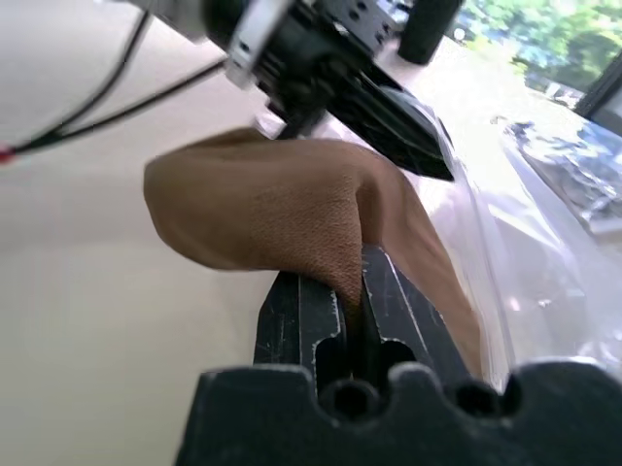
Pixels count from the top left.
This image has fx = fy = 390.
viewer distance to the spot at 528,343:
241 mm
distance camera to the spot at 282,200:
82 mm
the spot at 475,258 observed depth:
276 mm
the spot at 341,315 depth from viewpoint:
65 mm
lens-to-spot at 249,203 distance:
84 mm
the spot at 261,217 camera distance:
81 mm
